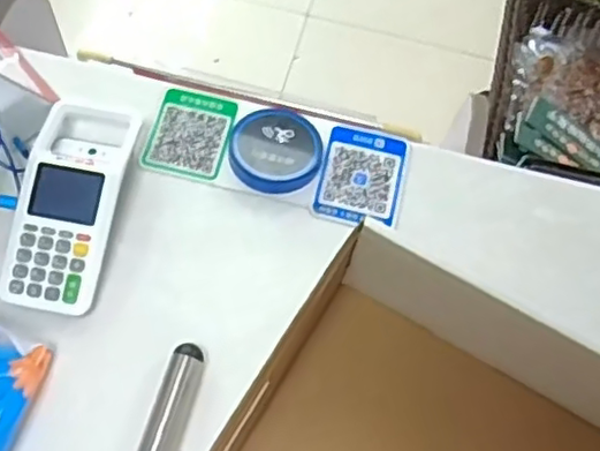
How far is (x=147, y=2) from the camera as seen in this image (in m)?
1.52

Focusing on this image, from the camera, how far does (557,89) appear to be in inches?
31.41

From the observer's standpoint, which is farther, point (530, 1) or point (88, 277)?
point (530, 1)

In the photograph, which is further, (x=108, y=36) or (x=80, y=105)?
(x=108, y=36)

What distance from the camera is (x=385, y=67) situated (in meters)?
1.44

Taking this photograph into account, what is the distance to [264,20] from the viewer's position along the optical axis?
1543 mm

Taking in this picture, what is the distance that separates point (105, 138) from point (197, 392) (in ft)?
0.74

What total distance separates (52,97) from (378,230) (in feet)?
1.00

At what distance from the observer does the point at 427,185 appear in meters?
0.60

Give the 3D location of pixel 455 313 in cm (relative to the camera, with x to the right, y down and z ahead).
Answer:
(10.8, 6.1, 51.5)

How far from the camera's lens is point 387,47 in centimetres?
146.2

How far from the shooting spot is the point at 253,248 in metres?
0.59

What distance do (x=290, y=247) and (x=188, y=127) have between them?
136 millimetres

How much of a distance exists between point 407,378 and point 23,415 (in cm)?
28.1

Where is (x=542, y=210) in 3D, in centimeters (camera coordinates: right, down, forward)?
(20.0, -1.3, 61.0)

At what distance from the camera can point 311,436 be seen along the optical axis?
53.3 centimetres

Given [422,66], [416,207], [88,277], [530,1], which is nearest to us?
[88,277]

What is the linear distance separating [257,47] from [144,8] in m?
0.26

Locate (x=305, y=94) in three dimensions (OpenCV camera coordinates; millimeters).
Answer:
(11, -267, 1475)

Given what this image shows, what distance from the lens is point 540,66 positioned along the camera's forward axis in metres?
0.80

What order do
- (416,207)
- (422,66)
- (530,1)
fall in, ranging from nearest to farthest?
1. (416,207)
2. (530,1)
3. (422,66)

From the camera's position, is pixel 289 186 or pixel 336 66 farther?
pixel 336 66

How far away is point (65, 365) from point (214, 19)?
1143 millimetres
